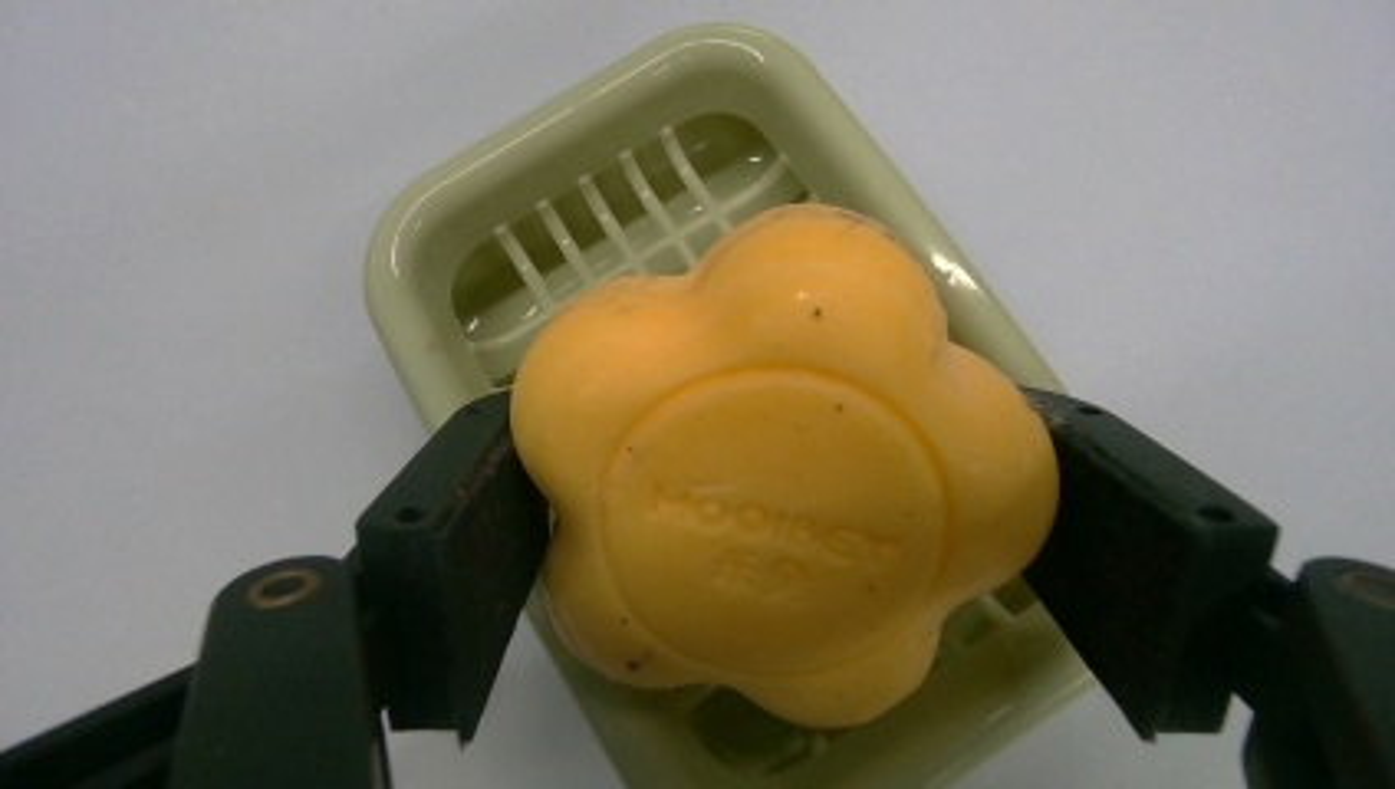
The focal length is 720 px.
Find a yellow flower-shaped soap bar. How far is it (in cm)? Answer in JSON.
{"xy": [791, 461], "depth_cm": 6.9}
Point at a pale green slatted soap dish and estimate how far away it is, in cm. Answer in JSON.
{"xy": [705, 136], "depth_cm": 13.2}
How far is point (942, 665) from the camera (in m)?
0.105
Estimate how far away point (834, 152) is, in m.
0.116
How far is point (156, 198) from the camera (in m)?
0.155
